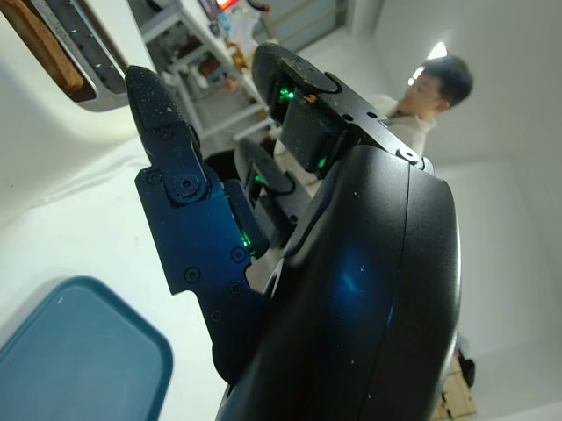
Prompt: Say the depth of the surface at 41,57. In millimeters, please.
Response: Somewhere near 133 mm.

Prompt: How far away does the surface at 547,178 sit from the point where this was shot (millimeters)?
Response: Somewhere near 2492 mm.

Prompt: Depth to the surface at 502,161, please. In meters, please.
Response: Maybe 2.886 m.

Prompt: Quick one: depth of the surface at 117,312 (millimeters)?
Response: Close to 285 mm.

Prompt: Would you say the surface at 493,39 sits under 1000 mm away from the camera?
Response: no

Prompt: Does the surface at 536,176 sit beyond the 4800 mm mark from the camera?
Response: no

